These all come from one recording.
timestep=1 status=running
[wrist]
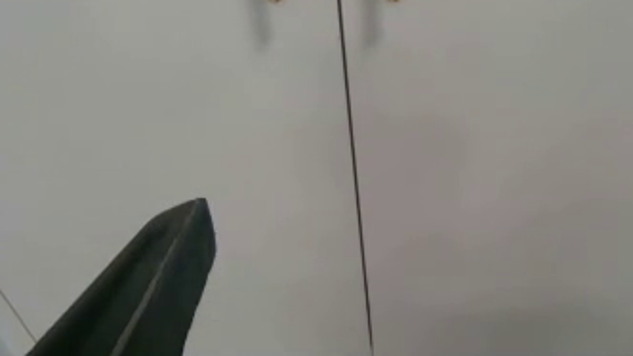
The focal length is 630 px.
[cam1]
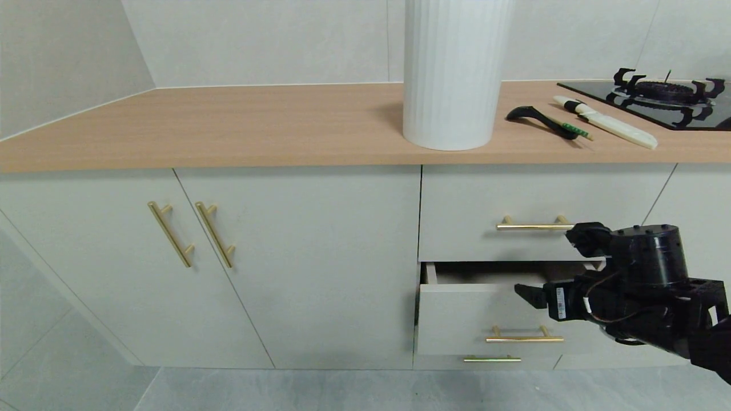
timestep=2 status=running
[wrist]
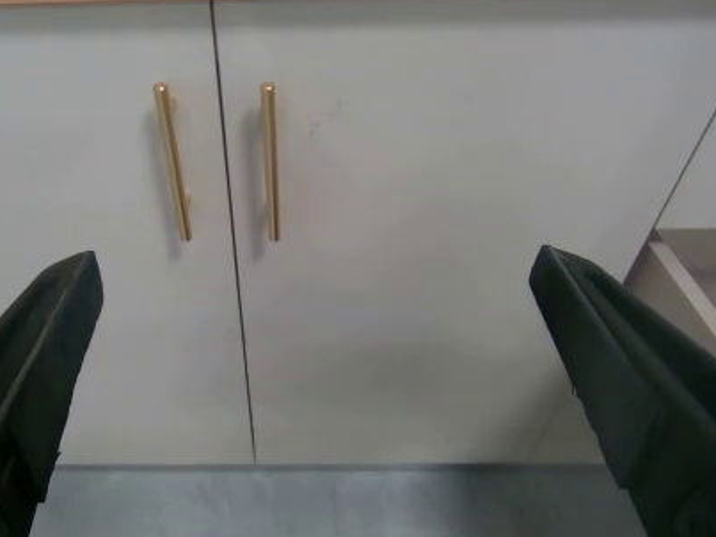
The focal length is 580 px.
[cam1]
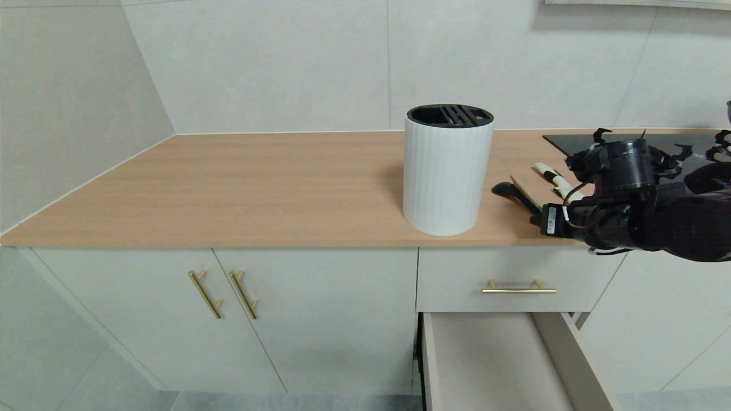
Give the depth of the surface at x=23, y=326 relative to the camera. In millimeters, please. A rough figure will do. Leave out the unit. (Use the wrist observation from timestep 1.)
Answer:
679
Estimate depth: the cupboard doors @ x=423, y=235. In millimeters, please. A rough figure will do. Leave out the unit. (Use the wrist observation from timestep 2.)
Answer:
526
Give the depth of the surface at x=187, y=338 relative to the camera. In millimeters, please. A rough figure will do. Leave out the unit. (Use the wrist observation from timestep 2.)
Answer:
583
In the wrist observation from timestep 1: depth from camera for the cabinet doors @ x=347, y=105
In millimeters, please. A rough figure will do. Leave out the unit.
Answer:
476
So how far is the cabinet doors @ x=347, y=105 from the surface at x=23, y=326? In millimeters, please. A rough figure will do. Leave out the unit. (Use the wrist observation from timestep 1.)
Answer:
438
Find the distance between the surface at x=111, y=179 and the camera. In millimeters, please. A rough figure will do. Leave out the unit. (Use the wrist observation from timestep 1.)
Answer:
545
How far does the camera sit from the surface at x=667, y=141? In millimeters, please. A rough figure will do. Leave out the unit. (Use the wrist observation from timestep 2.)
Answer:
492
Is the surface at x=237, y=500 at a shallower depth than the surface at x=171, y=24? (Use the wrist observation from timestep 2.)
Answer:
no
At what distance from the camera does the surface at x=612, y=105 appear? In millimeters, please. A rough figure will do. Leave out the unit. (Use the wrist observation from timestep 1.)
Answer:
447
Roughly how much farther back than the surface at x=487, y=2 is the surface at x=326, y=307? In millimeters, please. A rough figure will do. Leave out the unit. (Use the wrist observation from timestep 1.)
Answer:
205
